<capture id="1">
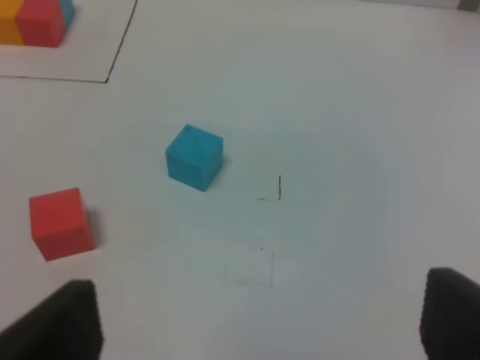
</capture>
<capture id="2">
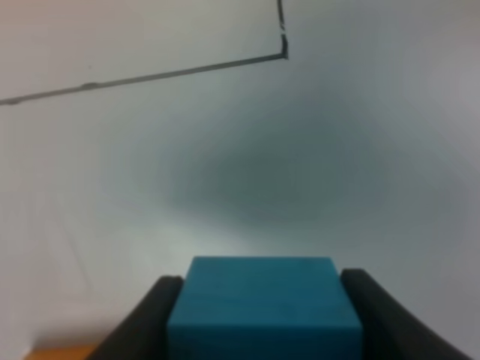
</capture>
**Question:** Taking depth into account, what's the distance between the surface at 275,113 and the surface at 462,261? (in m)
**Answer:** Best guess: 0.117 m.

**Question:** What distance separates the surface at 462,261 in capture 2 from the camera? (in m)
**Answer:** 0.223 m or so.

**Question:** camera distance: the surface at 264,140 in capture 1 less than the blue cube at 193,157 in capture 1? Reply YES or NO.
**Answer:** NO

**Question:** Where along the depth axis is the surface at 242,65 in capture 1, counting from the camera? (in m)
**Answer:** 0.564 m or so.

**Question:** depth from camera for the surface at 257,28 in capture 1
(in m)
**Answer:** The camera is 0.613 m from the surface at 257,28 in capture 1.

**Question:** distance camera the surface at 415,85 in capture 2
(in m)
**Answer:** The surface at 415,85 in capture 2 sits about 0.216 m away.

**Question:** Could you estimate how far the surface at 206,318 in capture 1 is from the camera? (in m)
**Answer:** It's roughly 0.360 m from the lens.

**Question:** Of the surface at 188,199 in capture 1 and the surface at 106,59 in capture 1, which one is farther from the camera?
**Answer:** Farther: the surface at 106,59 in capture 1

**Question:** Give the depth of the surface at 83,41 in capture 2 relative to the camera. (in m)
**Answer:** 0.220 m, roughly.

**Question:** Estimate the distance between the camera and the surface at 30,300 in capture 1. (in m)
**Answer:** Its depth is about 0.366 m.

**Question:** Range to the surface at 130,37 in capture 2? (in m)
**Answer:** Roughly 0.219 m from the viewpoint.

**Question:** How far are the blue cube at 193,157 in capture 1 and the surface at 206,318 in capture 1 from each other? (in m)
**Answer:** I'd say 0.144 m.

